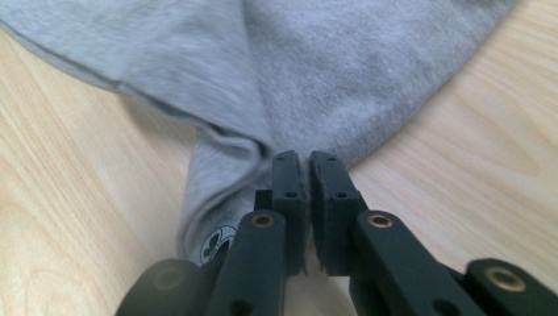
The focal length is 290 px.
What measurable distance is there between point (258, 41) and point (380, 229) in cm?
12.9

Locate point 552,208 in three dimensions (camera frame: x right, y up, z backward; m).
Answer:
(0.102, -0.019, -0.106)

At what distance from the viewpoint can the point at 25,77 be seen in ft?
0.51

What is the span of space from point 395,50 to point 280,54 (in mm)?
56

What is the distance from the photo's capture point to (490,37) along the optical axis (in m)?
0.14

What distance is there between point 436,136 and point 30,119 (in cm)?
19.4

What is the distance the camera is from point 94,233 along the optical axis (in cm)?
11.4

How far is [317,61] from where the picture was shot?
0.459 feet

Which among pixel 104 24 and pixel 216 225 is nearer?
pixel 216 225

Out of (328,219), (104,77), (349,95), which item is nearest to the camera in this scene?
(328,219)

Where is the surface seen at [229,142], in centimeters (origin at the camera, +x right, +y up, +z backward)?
(-1.9, 0.6, -11.3)

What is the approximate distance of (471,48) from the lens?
5.25 inches

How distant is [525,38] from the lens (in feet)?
0.47

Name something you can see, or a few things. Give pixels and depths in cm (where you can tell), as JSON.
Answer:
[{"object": "shorts", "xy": [342, 73], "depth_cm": 13.3}, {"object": "small round logo", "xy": [217, 242]}]

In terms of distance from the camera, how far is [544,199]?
0.11 meters

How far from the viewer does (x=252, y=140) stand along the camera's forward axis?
0.11m

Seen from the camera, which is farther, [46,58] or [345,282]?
[46,58]

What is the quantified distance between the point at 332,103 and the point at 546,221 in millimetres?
91
